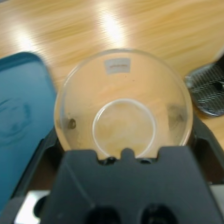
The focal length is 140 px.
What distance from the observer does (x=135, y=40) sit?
274 mm

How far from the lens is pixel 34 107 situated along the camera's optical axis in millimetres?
230

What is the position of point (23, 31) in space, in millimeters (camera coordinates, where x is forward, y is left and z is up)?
(288, 169, 154)

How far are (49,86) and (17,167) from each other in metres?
0.13

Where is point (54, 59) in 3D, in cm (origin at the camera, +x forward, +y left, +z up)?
(26.4, 10.3, 9.4)

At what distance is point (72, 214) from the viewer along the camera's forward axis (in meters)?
0.04

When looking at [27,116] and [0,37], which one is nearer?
[27,116]

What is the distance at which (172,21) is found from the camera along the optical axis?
291 millimetres

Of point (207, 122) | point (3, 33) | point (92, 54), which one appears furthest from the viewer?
point (3, 33)

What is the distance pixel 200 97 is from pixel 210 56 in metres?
0.11

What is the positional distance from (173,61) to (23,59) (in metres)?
0.27

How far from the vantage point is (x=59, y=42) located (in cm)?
27.6

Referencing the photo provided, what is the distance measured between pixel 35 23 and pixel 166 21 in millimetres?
265

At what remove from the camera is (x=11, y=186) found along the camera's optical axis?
0.19m

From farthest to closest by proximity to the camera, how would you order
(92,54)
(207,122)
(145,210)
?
(92,54) → (207,122) → (145,210)

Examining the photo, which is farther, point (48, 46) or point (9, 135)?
point (48, 46)

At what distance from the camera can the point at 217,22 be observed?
290 mm

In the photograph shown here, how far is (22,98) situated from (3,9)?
22.7cm

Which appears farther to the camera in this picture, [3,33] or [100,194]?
[3,33]

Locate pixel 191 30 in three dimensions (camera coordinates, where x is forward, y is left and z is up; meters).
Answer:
(0.282, -0.162, 0.167)

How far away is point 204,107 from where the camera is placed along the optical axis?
200 mm

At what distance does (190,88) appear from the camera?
0.21 metres

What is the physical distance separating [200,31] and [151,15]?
106 millimetres
